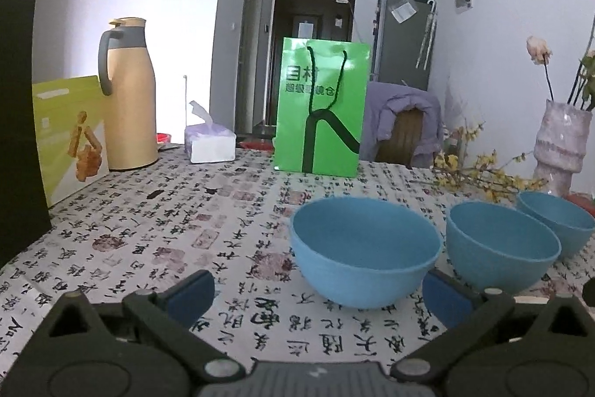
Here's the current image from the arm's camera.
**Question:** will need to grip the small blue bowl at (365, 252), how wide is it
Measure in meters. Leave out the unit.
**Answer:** 0.130

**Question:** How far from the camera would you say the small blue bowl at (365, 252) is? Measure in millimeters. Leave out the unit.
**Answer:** 389

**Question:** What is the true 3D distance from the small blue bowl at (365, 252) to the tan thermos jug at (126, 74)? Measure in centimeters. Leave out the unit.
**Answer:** 57.2

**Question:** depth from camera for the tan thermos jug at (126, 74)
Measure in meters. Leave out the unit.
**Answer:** 0.555

